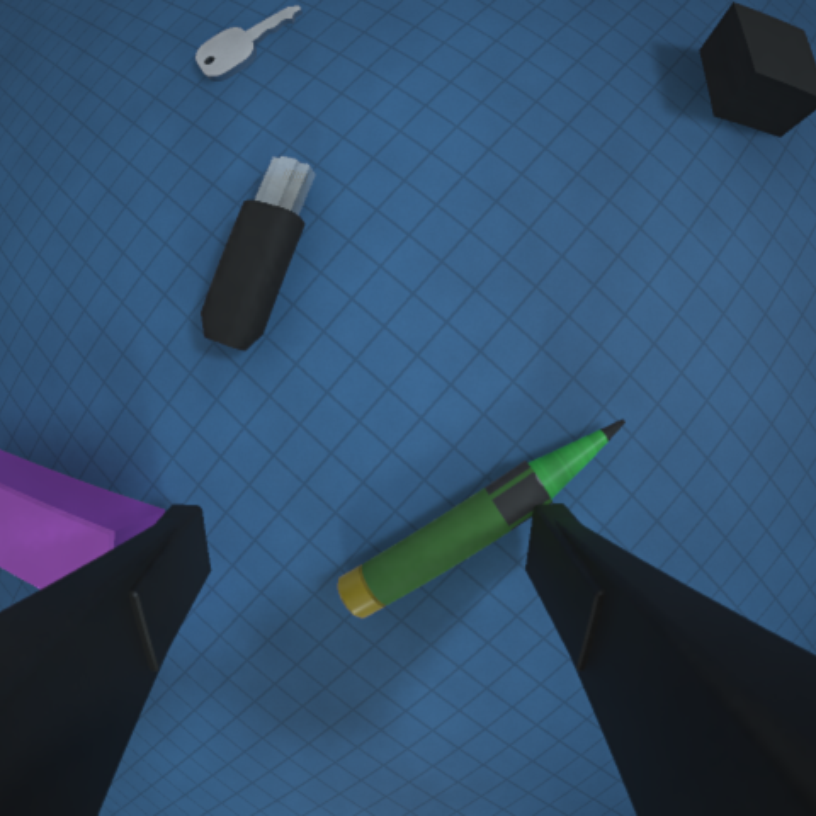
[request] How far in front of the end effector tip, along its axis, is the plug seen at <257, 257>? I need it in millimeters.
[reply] Approximately 21 millimeters.
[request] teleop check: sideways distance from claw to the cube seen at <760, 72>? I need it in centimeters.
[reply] 11.1 centimeters to the right to line up with the cube seen at <760, 72>.
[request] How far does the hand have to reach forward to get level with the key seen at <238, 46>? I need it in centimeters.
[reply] 5.0 centimeters ahead.
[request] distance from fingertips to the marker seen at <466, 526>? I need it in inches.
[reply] The gap is 1.0 inches.
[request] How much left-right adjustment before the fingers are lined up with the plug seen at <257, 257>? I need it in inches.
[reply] Around 1.1 inches to the left.
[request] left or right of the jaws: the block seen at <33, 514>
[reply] Looks like left.
